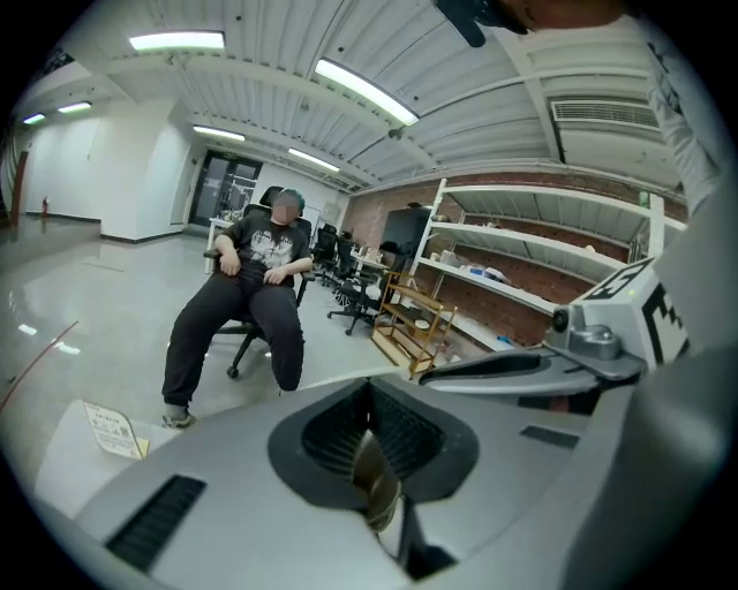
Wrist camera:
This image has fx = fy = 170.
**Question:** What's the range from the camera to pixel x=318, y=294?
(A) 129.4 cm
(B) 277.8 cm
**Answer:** B

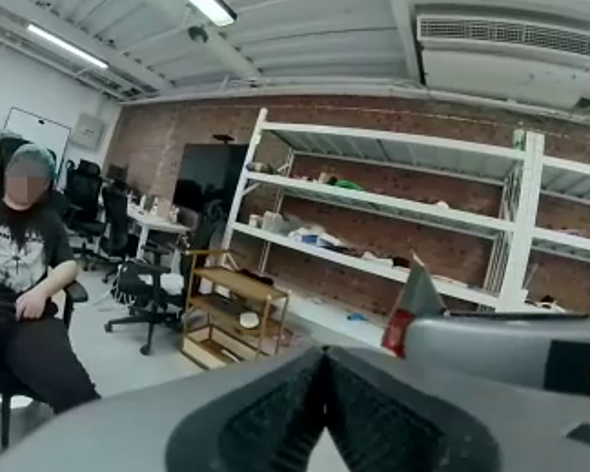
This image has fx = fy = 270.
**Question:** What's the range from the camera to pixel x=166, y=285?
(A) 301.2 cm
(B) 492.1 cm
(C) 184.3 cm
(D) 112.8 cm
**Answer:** C

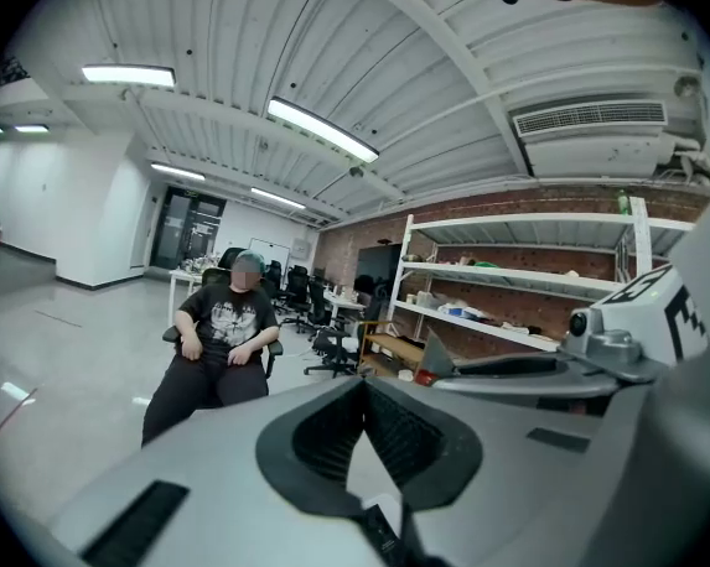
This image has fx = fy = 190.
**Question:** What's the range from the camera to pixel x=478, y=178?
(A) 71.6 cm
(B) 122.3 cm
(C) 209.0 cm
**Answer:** C

